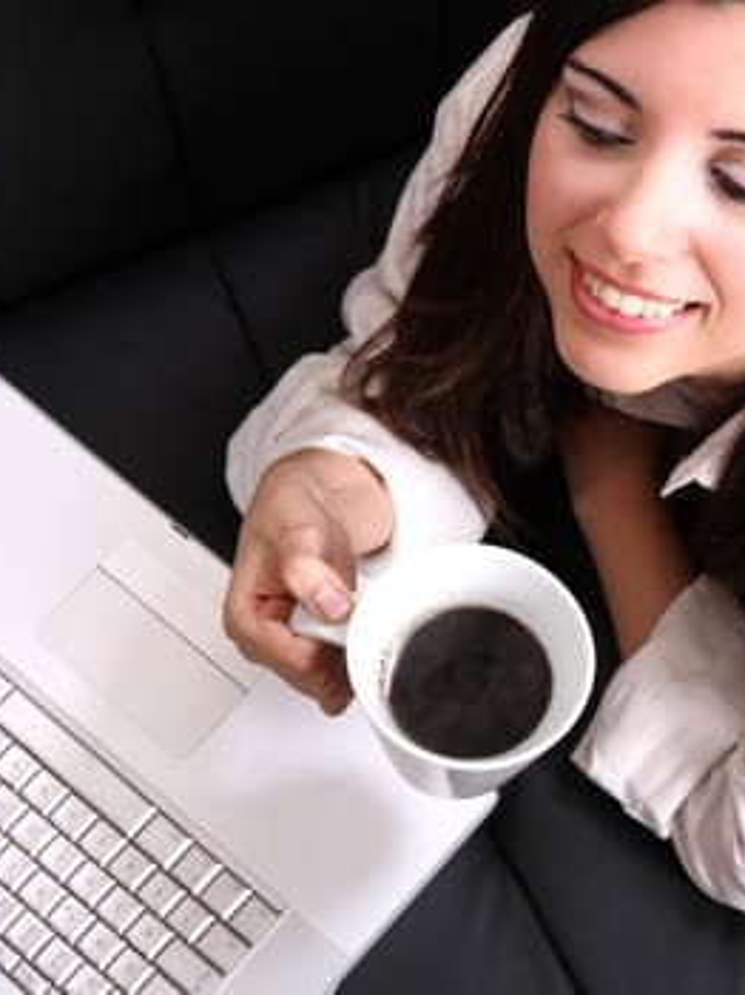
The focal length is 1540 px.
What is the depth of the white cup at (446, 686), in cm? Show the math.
Edges: (390, 561), (536, 761)
Physical span ≈ 10.9 cm
Apparent span = √((536 − 390)² + (761 − 561)²) = 248 px
Distance = focal length × physical span / apparent span = 1540 × 10.9 / 248 = 67.7 cm
